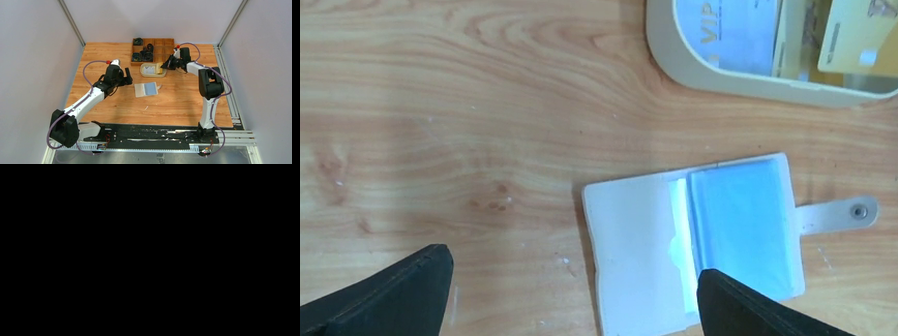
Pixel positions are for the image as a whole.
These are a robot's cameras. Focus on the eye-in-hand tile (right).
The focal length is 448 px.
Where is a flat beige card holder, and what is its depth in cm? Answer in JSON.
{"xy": [642, 265], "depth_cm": 28.5}
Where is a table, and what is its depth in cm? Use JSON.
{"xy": [382, 121], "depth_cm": 24.5}
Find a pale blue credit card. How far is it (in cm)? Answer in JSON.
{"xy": [734, 28], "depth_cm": 29.6}
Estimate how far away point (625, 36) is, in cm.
28.5
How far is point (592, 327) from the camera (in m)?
0.281
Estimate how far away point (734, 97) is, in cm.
30.9
